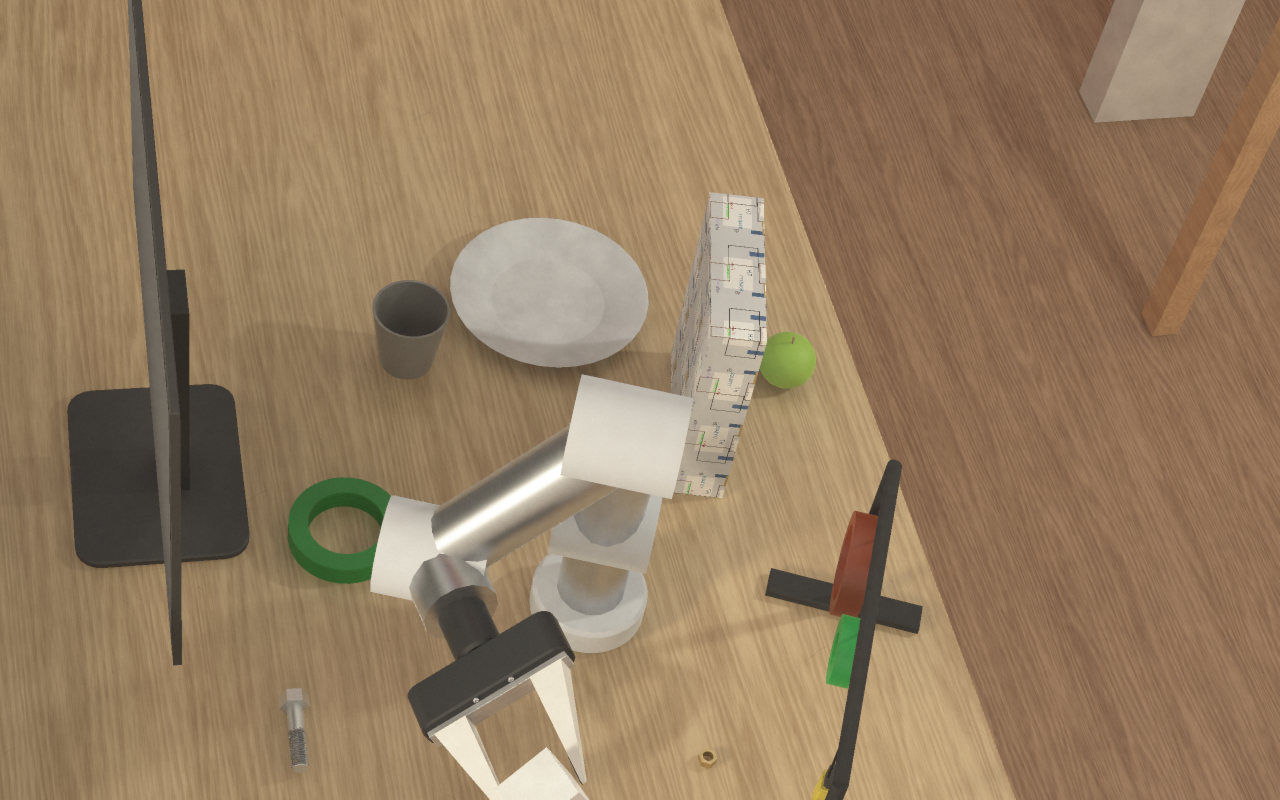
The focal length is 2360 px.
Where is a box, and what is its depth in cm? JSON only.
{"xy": [720, 339], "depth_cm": 228.5}
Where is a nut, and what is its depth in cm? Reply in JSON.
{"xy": [710, 755], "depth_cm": 227.7}
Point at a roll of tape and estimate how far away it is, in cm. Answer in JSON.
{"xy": [324, 501], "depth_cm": 238.4}
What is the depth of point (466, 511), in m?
2.022
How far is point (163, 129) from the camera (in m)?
2.701
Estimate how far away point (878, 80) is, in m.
3.937
